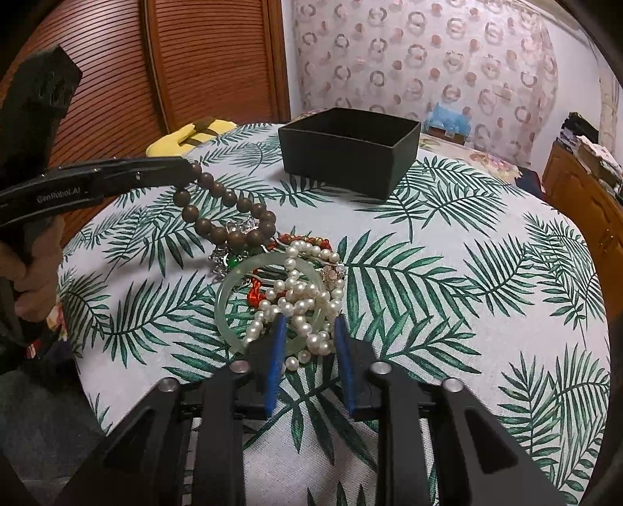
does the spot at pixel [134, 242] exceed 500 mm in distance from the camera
No.
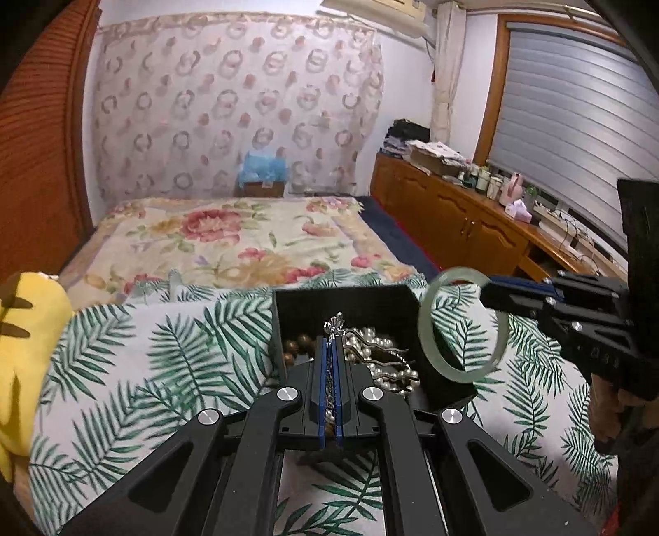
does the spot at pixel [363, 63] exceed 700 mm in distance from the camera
Yes.
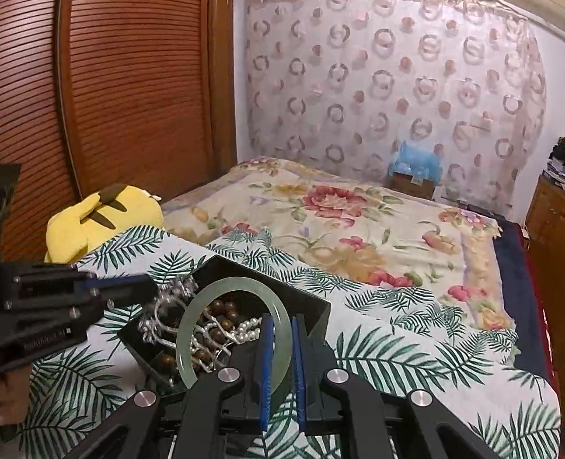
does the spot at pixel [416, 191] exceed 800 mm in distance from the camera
Yes.
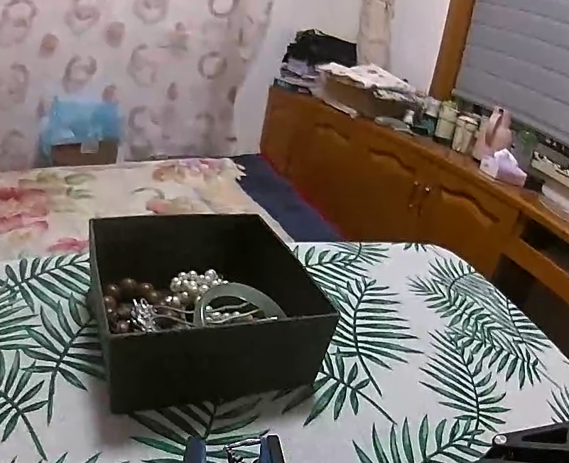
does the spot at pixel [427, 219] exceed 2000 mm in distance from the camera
No.
